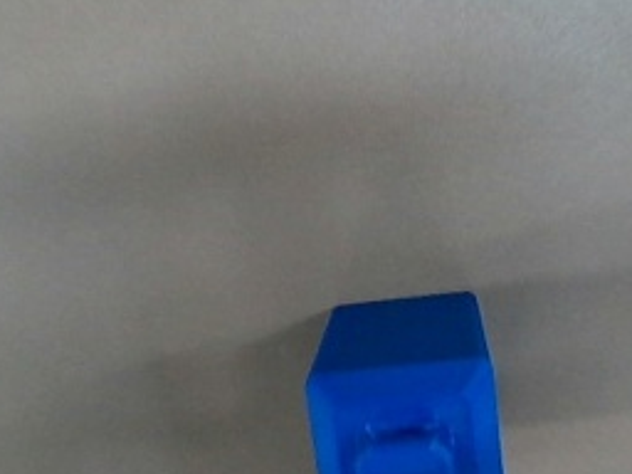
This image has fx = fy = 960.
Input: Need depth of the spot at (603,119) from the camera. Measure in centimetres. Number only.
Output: 27.7
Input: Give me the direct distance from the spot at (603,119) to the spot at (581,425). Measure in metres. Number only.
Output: 0.096
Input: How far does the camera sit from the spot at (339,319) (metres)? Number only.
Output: 0.282
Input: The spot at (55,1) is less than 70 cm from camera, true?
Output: Yes.
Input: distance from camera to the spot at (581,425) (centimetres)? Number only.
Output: 29.4
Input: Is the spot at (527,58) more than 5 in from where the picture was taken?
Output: Yes.
